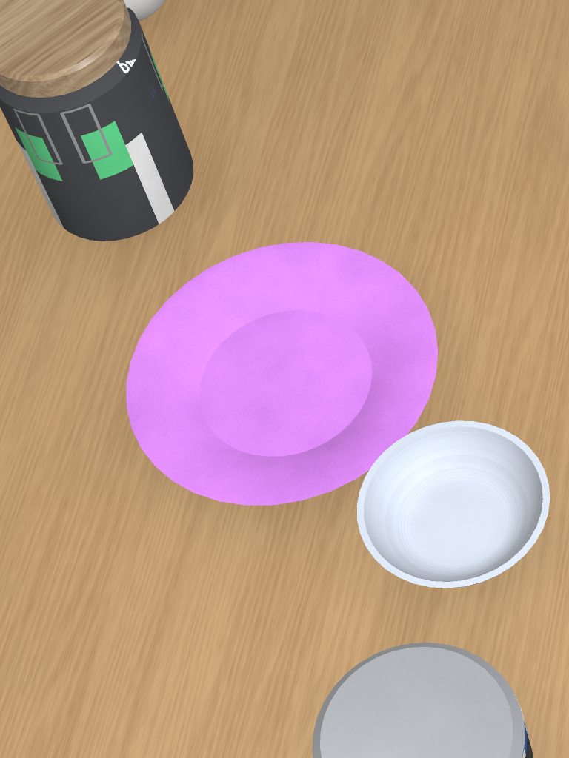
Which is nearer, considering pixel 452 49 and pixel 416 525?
pixel 416 525

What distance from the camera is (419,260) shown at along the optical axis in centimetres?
101.0

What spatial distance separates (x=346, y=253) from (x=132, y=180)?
0.363 ft

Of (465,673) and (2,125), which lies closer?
(465,673)

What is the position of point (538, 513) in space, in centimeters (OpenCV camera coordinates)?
(10.8, 5.7, 89.6)

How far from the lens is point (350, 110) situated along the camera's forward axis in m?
1.075

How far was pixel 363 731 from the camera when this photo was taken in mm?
837

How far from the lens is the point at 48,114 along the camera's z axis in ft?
3.204

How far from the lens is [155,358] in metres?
0.995

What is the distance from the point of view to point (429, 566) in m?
0.908

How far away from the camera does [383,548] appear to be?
907 millimetres

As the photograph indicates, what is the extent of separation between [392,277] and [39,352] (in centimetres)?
17.8

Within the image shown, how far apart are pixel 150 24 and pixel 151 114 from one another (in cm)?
15.0

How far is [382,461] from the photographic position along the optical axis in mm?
925

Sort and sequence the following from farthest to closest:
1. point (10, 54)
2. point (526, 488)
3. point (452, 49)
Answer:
point (452, 49) → point (10, 54) → point (526, 488)

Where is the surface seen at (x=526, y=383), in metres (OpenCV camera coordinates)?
(0.109, 0.002, 0.957)

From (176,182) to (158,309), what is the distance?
6.6 cm
